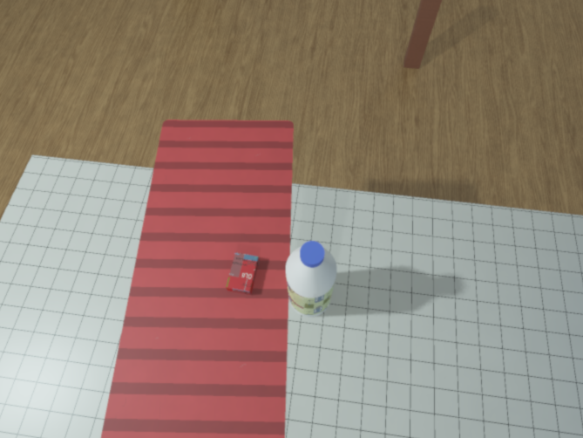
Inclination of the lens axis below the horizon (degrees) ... 66 deg
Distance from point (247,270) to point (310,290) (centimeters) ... 17.7 centimetres
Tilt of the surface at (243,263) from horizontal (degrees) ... 0 deg
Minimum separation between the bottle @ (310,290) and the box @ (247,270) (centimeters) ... 6.1 centimetres
